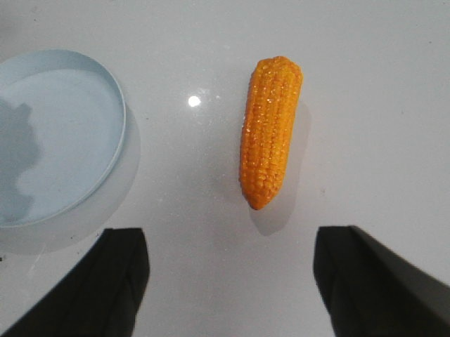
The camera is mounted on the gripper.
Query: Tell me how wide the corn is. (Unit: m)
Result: 0.040
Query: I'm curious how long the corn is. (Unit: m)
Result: 0.135
